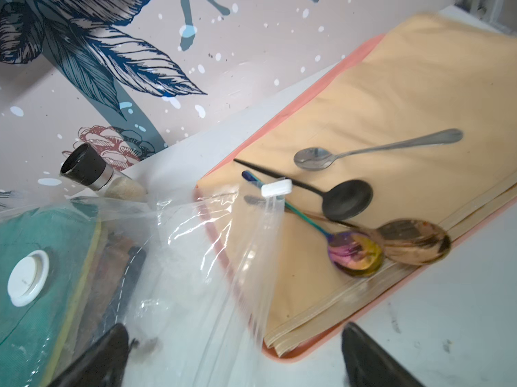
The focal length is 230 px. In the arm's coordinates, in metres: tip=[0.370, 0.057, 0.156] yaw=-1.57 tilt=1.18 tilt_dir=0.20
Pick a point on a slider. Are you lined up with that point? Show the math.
Slider: at (276, 187)
Going straight down, the gripper lands at: (305, 366)
Gap right in the picture ~ 0.009 m (as if seen from straight overhead; perspective puts the point's pixel left of the landing spot)
Gap up in the picture ~ 0.139 m
Picture right, in the arm's axes = (cos(yaw), sin(yaw)) = (cos(-1.57), sin(-1.57)) = (0.001, -1.000)
Picture up, in the arm's axes = (-sin(yaw), cos(yaw)) = (1.000, 0.001)
Move = gap right * picture right + gap up * picture up = 0.009 * (0.001, -1.000) + 0.139 * (1.000, 0.001) = (0.139, -0.009) m
Target = tip + move = (0.370, 0.057) + (0.139, -0.009) = (0.509, 0.048) m
Length of the move = sqrt(0.139**2 + (-0.009)**2) = 0.139 m
Lined up (within 0.02 m)? 0.139 >= 0.02, so no
